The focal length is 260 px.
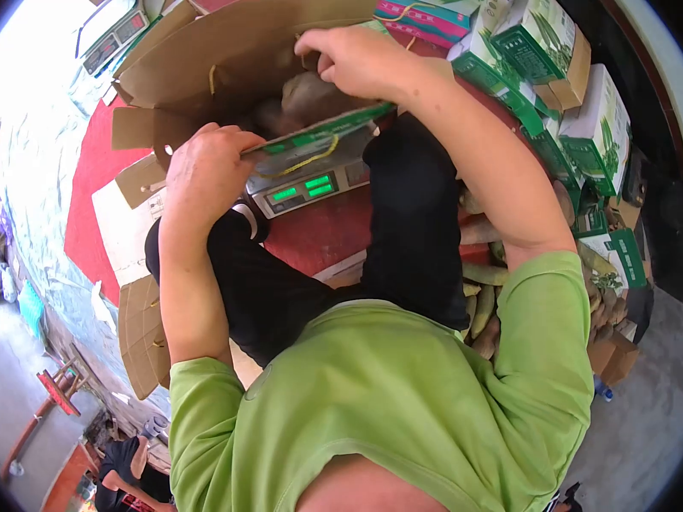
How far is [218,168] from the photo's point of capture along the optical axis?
0.194m

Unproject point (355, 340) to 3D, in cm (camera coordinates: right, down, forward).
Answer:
(1.5, 9.4, 27.9)

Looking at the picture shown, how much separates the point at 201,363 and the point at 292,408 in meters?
0.126

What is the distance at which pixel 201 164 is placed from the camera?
19.0cm

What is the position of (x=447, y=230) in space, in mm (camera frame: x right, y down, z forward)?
(148, -36, 345)

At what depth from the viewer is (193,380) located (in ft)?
0.748

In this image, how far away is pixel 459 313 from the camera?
0.394 metres

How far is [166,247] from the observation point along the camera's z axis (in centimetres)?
19.2

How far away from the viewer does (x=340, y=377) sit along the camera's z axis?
234mm

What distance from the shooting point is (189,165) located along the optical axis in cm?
19.0

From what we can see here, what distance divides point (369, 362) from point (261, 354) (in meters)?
0.225

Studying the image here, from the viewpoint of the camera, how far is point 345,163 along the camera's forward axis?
1.867 feet

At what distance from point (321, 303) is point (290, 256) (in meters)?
0.289

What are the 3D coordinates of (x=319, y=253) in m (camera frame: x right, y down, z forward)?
(-0.060, -0.006, 0.725)

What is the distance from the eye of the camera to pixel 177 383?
0.226 m
